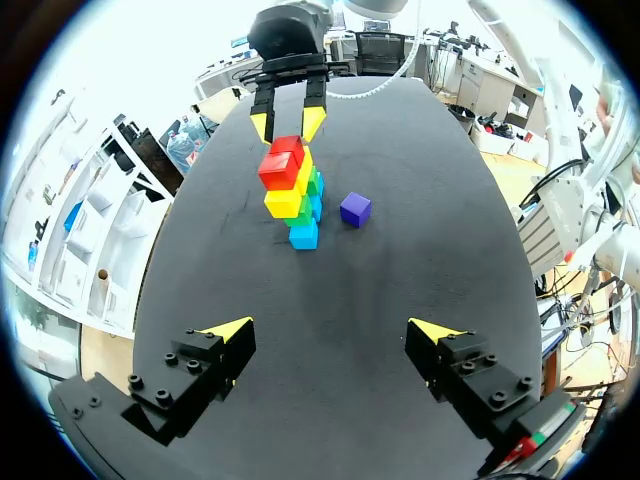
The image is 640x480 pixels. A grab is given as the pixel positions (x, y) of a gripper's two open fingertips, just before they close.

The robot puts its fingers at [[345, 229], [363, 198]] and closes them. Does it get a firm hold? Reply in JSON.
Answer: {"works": true}

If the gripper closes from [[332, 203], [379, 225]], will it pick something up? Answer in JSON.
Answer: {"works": false, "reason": "blocked"}

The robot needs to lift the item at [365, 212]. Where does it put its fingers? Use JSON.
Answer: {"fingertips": [[345, 236], [364, 194]]}

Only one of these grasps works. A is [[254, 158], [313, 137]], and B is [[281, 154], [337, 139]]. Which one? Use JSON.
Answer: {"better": "A", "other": "finger_hits_object"}

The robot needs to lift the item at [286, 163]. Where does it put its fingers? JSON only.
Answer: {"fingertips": [[255, 178], [321, 167]]}

